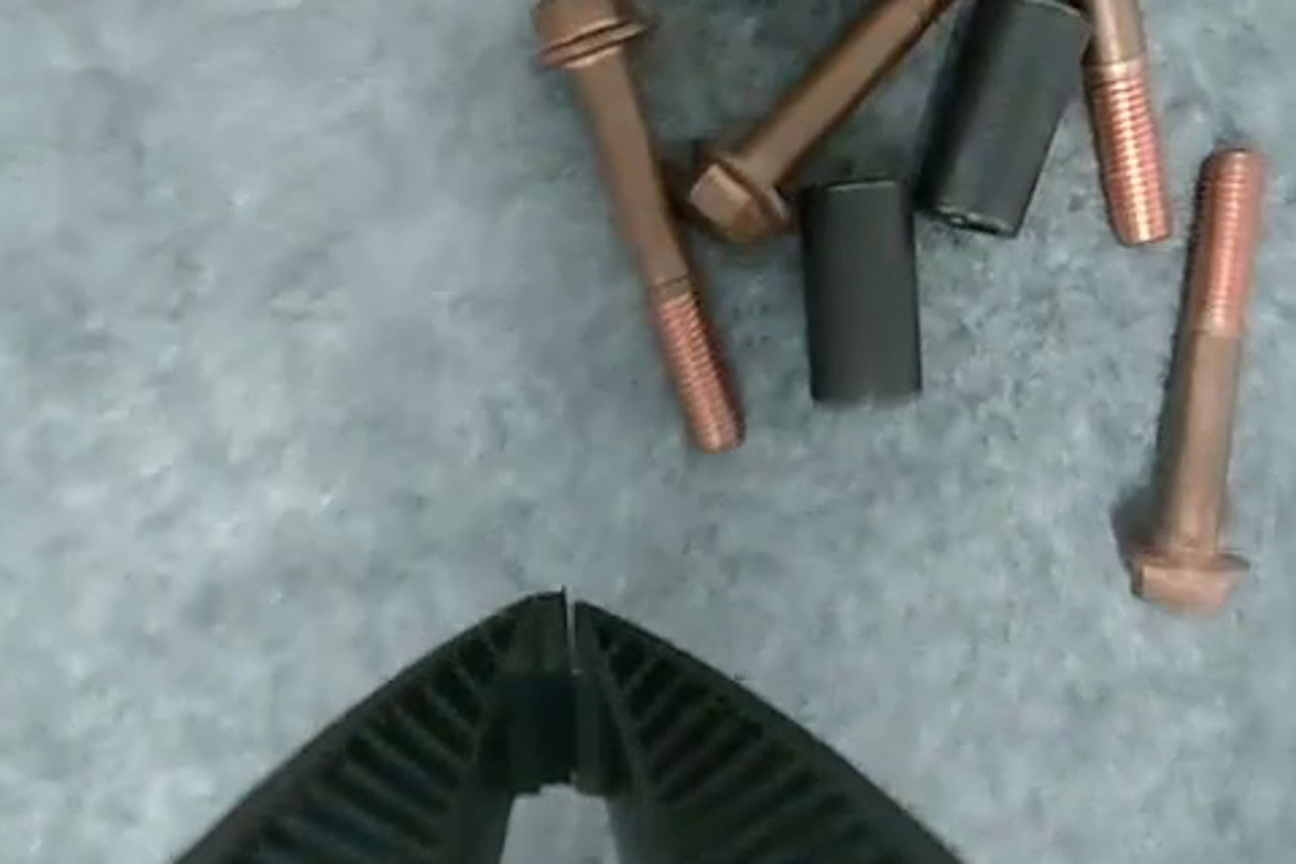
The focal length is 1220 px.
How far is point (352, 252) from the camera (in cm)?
19.8
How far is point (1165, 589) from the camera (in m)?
0.203
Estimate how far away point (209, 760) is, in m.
0.209
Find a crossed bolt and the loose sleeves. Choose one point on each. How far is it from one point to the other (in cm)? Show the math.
Crossed bolt: at (868, 60), depth ≈ 18.9 cm
Loose sleeves: at (862, 284), depth ≈ 18.9 cm
Gap across the image ≈ 3.5 cm
Depth gap = 18.9 - 18.9 = 0.0 cm
Straight-line distance = sqrt(gap across the image^2 + depth gap^2) = sqrt(3.5^2 + 0.0^2) = 3.5 cm
